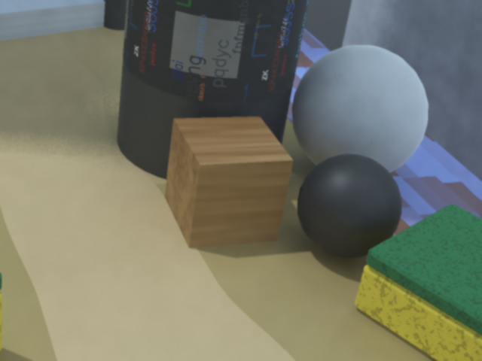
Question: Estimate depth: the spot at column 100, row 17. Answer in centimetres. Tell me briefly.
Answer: The depth is 49.5cm.

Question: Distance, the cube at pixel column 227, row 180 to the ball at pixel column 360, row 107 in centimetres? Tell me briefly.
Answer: roughly 7.2cm

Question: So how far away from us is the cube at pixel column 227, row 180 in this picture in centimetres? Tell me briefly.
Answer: The camera is 30.1cm from the cube at pixel column 227, row 180.

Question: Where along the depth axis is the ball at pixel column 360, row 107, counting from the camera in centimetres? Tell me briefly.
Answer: 33.8cm from the camera.

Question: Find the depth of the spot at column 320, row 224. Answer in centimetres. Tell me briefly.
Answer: Close to 30.2cm.

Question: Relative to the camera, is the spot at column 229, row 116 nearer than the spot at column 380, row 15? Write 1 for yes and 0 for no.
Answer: 1

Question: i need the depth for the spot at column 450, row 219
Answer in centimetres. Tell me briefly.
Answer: I'd estimate 30.7cm.

